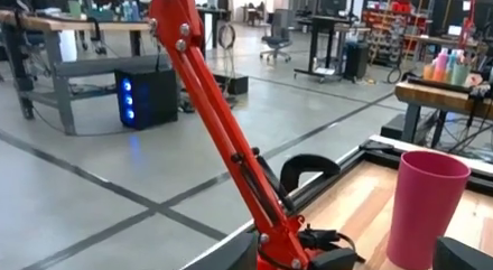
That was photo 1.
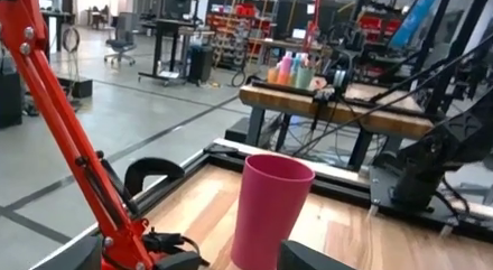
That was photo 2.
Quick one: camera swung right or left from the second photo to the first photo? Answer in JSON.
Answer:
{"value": "left"}
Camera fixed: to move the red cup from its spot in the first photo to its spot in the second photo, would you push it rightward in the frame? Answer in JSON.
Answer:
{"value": "no"}
